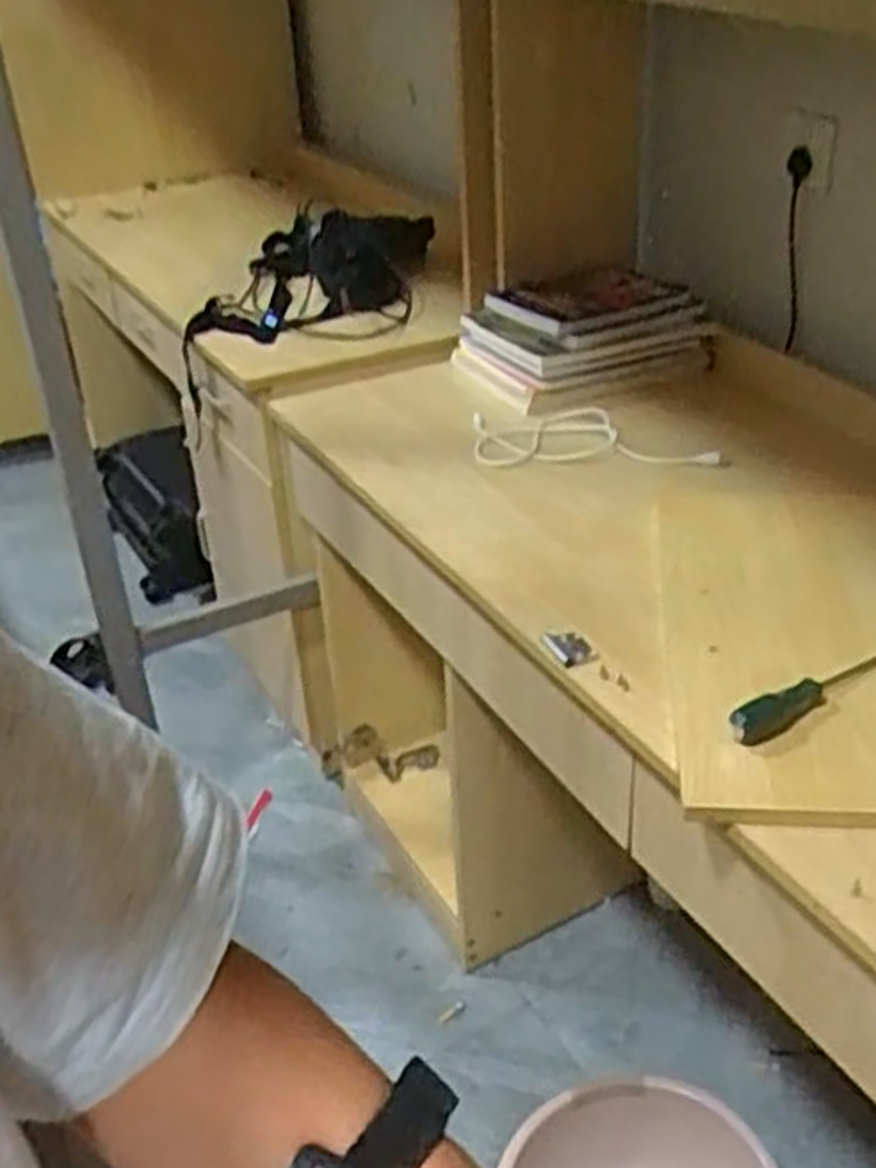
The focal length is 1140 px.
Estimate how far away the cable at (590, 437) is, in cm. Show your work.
Endpoints: (472, 453), (723, 453)
Physical span ≈ 31.0 cm
Span in pixels = 723 - 472 = 251 px
Distance from the camera = focal length · physical span / span in pixels = 1140 · 31.0 / 251 = 140.8 cm
